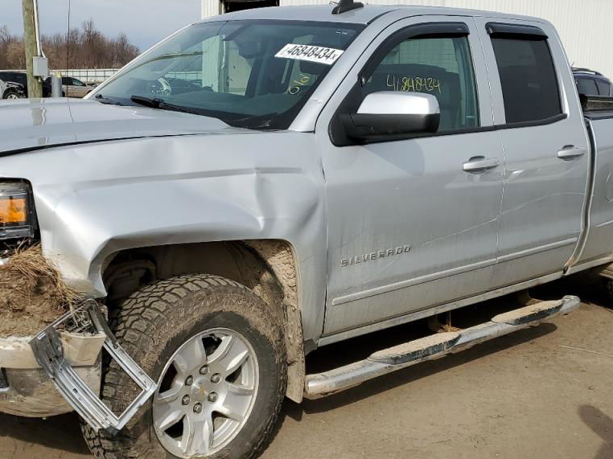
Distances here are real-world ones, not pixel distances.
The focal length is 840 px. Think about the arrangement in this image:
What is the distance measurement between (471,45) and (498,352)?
2.01 metres

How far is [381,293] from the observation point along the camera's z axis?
400cm

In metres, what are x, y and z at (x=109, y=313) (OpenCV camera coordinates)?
(-0.78, 0.33, 3.29)

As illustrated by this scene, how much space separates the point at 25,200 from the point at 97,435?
3.05 feet

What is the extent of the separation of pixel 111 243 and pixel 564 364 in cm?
340

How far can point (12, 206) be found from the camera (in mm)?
2800

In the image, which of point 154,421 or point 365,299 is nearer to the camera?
point 154,421

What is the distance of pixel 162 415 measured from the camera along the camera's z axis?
3.24 meters

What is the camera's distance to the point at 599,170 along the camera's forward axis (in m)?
5.24

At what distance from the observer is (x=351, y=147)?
375 cm

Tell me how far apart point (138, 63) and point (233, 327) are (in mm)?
2134

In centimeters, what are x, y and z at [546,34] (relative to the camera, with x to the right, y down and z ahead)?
(146, -118, 518)

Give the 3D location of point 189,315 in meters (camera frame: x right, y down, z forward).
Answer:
(-0.45, 0.33, 3.17)

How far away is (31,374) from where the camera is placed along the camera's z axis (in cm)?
283

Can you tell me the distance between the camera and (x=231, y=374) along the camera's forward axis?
11.5 feet

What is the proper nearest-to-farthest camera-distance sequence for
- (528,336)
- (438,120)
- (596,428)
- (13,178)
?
(13,178)
(438,120)
(596,428)
(528,336)

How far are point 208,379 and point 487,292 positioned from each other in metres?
1.99

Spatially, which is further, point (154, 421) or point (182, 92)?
point (182, 92)

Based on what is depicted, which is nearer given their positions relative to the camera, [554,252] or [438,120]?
[438,120]

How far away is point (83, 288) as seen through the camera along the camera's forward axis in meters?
2.83

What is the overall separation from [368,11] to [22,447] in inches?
108

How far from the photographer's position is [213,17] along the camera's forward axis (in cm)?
487

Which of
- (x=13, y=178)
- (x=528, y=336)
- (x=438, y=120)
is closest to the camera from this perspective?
(x=13, y=178)
